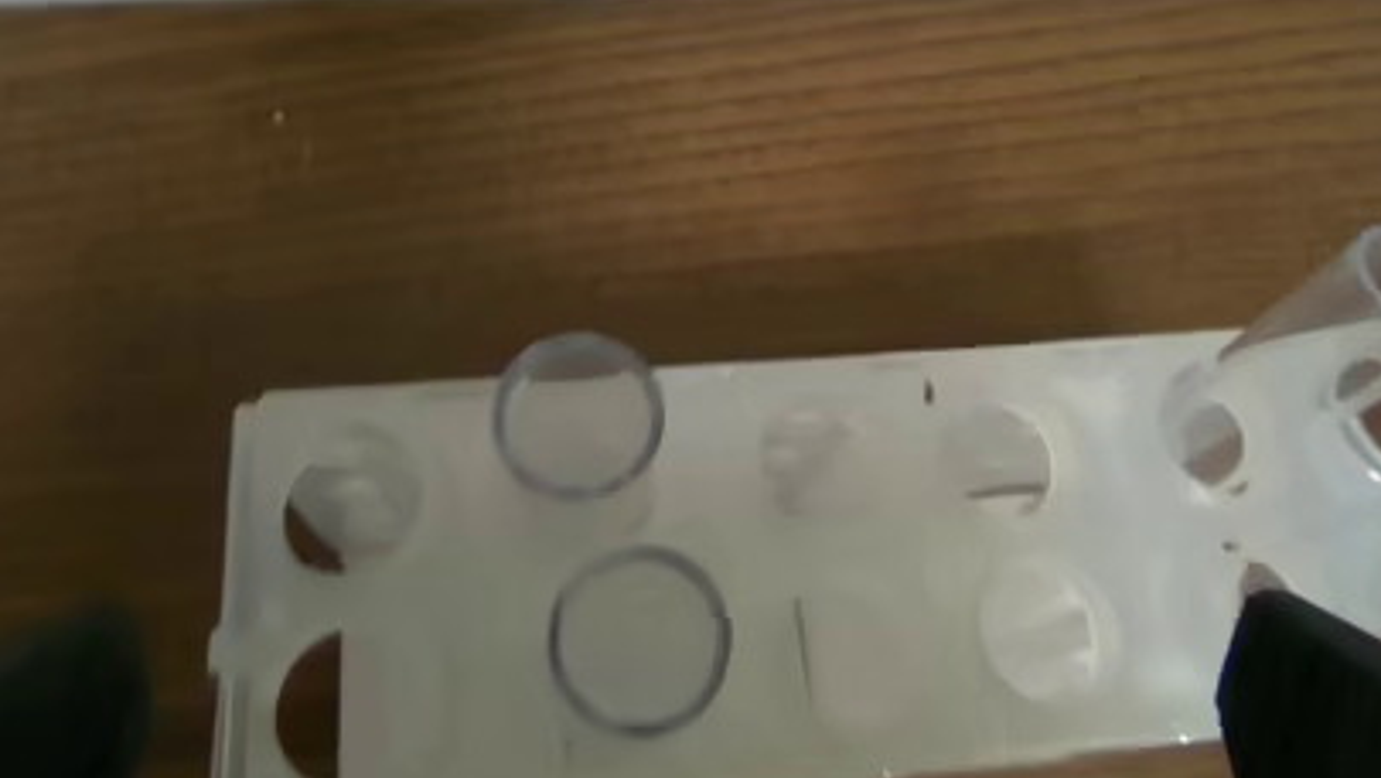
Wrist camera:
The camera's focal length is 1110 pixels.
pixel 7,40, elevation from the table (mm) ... 0
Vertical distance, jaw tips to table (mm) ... 134
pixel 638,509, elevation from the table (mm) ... 89
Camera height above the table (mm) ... 236
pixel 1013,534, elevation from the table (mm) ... 89
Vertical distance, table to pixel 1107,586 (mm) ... 88
